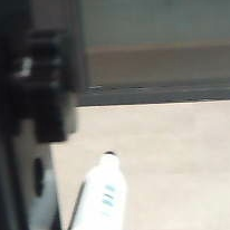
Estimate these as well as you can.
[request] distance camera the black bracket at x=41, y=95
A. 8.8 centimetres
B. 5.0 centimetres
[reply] A
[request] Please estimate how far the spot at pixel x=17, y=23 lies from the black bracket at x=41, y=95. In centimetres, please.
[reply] 1.4 centimetres.
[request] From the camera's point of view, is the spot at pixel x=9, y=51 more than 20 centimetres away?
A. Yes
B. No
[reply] B
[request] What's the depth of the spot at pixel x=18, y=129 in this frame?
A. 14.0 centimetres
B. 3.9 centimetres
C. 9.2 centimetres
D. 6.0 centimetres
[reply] C
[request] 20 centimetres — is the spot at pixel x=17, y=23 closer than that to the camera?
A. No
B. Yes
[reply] B
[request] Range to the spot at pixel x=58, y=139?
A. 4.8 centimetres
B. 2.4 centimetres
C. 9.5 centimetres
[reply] C
